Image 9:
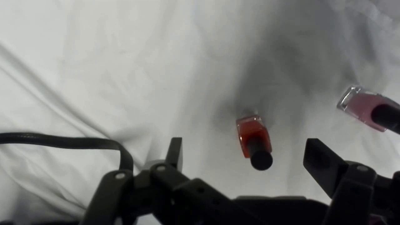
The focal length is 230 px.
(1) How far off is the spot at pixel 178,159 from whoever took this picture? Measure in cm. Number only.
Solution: 12.9
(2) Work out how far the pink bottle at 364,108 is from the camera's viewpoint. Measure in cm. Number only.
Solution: 20.2
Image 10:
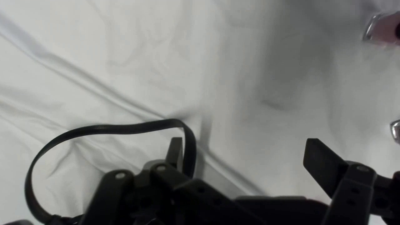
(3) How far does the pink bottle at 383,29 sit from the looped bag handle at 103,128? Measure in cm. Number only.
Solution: 35.2
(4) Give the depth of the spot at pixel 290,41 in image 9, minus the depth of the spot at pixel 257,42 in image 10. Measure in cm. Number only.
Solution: -4.2
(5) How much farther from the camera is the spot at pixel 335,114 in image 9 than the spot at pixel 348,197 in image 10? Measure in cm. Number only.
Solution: 15.6
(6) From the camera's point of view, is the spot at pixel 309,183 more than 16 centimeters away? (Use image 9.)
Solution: yep
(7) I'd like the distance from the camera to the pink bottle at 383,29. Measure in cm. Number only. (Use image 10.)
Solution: 22.0
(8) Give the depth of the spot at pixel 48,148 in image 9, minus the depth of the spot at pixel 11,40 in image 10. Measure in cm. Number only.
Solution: -4.9
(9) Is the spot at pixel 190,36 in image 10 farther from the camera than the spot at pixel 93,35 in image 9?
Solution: yep
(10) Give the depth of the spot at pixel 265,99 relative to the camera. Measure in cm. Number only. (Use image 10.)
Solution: 28.7
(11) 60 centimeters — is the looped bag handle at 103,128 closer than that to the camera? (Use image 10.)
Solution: yep
